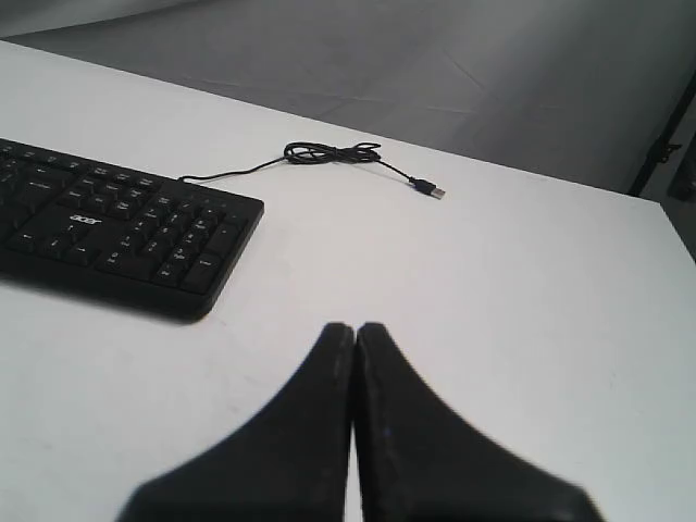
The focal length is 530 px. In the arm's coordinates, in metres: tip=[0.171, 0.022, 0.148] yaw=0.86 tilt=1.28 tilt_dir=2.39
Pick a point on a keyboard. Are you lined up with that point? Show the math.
Keyboard: at (119, 223)
Where the gripper would land if it went straight down: below the image
Error right in the image ≈ -0.142 m
Error up in the image ≈ 0.246 m
Image right, in the arm's axes = (cos(yaw), sin(yaw)) = (cos(0.86), sin(0.86)) = (0.652, 0.758)
Image up, in the arm's axes = (-sin(yaw), cos(yaw)) = (-0.758, 0.652)
Move = error right × image right + error up × image up = -0.142 × (0.652, 0.758) + 0.246 × (-0.758, 0.652) = (-0.279, 0.053) m
Goal = tip + move = (0.171, 0.022) + (-0.279, 0.053) = (-0.108, 0.075) m
Distance to move = √((-0.279)² + 0.053²) = 0.284 m
Lined up (within 0.02 m)? 0.284 ≥ 0.02, so no
